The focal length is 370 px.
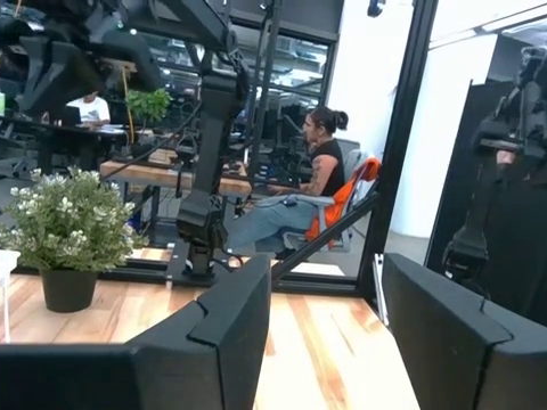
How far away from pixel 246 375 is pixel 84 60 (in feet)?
1.350

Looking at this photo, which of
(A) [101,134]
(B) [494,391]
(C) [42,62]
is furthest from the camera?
(A) [101,134]

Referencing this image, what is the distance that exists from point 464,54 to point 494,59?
30.5 centimetres

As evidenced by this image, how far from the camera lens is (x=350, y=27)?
3.579 metres

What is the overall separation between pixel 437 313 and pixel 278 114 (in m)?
3.759

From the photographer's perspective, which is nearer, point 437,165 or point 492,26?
point 492,26

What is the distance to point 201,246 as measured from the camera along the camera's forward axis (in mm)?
734

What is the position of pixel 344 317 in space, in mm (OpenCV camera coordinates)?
(138, 217, 704)

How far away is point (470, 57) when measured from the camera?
11.340ft

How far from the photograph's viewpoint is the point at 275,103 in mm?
3712

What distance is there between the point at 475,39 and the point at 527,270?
243.2 cm

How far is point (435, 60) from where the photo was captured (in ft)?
11.379

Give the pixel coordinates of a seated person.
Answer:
[316, 171]

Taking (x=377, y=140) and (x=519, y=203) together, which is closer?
(x=519, y=203)

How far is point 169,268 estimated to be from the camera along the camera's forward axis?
2.465ft

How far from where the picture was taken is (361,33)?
358.4cm

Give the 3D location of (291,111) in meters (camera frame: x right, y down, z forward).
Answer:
(0.183, -0.941, 3.710)

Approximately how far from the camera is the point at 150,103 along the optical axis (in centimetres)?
189.6

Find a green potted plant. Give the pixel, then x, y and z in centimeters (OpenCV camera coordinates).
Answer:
(66, 229), at (-29.8, 3.6, 54.9)
